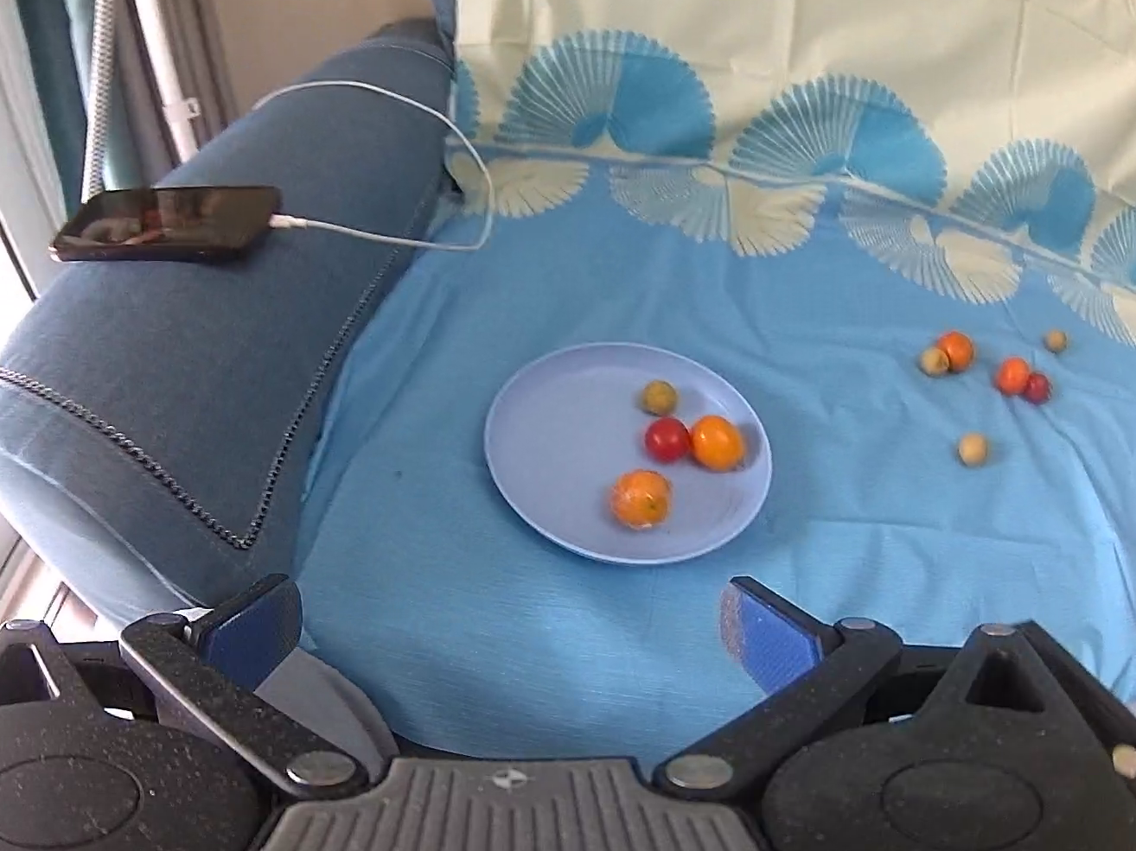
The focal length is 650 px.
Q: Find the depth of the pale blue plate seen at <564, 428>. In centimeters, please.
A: 46
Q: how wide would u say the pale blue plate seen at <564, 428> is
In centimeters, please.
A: 20
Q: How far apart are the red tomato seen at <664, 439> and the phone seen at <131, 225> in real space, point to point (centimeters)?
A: 40
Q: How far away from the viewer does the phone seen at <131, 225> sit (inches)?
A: 14
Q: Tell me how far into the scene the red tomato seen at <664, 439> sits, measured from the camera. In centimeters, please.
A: 44
